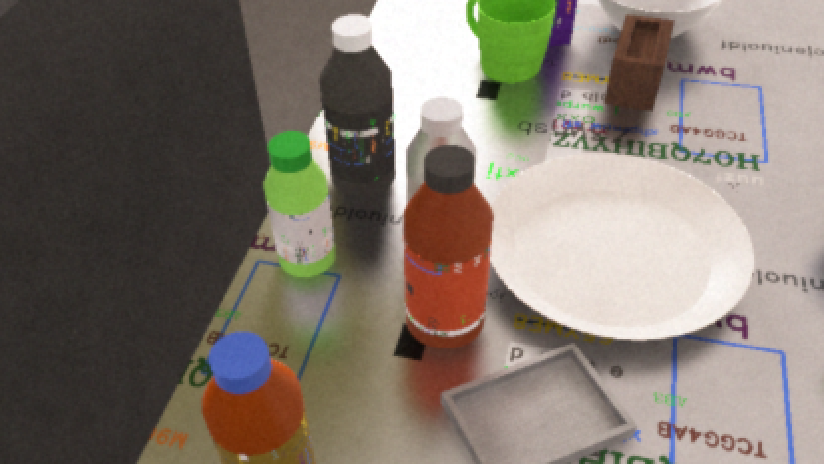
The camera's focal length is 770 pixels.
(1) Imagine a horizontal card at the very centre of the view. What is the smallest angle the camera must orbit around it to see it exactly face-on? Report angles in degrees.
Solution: 45°
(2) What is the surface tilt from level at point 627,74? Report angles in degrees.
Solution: 90°
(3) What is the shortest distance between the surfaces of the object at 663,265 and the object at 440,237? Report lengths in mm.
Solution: 16 millimetres
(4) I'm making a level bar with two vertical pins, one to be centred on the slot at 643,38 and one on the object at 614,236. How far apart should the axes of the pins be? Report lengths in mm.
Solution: 233 millimetres
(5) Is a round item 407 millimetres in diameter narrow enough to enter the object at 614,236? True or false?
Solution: false
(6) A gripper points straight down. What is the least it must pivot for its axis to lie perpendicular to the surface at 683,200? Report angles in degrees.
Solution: 35°
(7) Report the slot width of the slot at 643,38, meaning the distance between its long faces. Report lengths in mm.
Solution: 22 millimetres
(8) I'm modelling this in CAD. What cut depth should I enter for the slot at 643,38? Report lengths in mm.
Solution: 8 millimetres
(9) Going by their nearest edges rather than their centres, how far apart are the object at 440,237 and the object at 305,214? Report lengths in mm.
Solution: 73 millimetres
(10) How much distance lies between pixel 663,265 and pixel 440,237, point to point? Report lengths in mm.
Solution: 210 millimetres
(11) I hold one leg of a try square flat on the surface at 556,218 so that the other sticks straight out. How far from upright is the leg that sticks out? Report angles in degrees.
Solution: 0°
